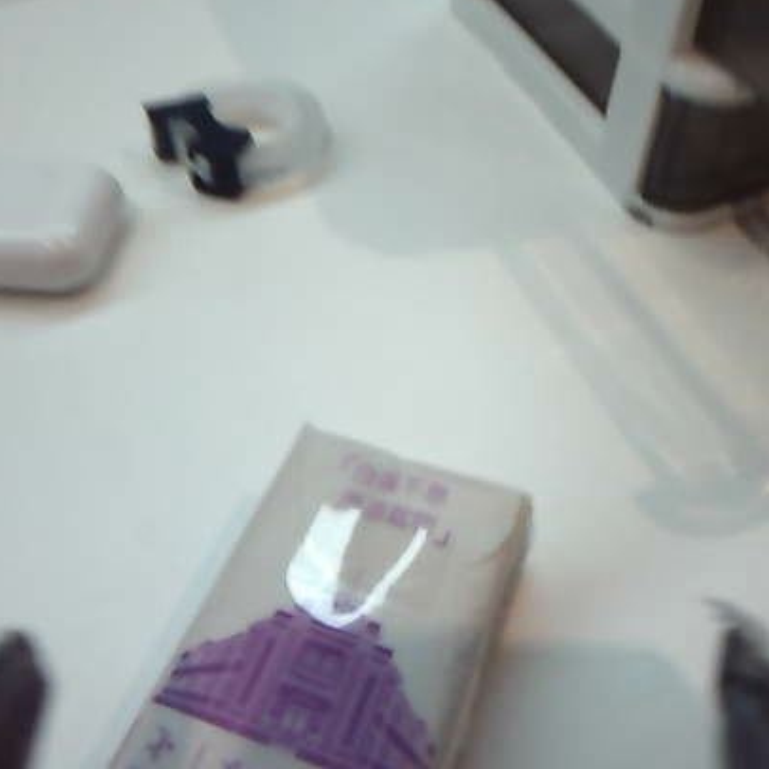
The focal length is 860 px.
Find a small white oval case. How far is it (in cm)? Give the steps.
Pixel: (10, 226)
Opposite edges: (11, 161), (11, 292)
Size in the image = 292 - 161 = 131 px
True size ≈ 4.0 cm
Distance = focal length · true size / size in the image = 860 · 4.0 / 131 = 26.3 cm
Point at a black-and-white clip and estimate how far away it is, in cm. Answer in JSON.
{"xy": [232, 143], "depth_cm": 27.6}
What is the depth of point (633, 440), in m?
0.22
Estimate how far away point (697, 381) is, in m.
0.24
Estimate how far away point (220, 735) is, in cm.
14.5
